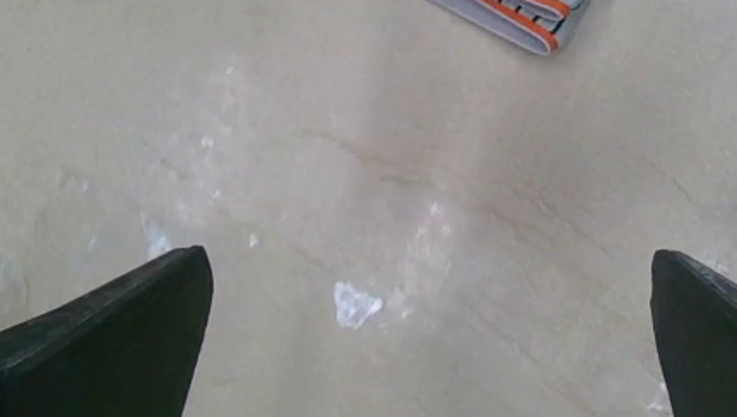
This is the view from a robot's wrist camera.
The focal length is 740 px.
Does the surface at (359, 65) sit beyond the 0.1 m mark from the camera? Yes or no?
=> yes
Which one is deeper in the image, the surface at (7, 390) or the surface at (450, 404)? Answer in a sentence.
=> That would be the surface at (450, 404).
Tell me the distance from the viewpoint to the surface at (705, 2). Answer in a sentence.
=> The surface at (705, 2) sits about 0.22 m away.
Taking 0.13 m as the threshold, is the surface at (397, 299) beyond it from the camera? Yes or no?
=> yes
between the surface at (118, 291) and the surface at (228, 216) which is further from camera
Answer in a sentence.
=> I'd go with the surface at (228, 216).
